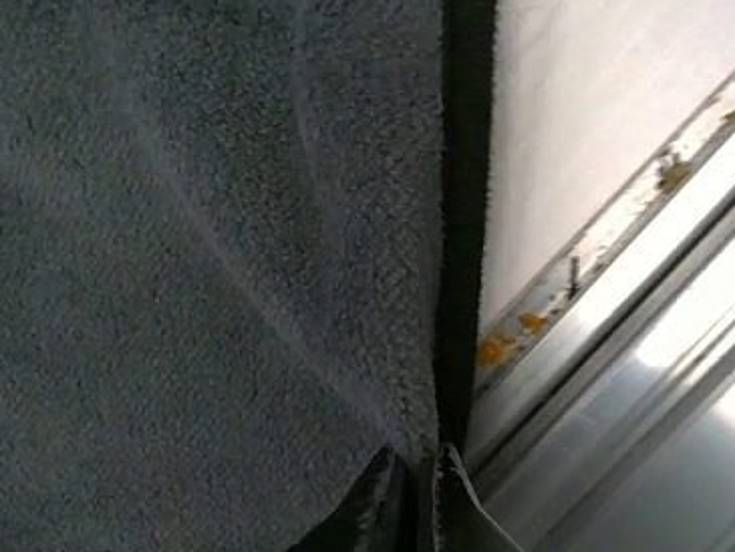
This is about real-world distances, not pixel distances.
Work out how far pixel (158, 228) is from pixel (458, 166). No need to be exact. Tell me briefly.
roughly 6cm

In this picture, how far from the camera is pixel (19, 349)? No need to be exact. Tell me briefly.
17cm from the camera.

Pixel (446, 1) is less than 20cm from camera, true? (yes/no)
yes

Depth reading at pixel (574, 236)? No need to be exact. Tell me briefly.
Estimated at 15cm.

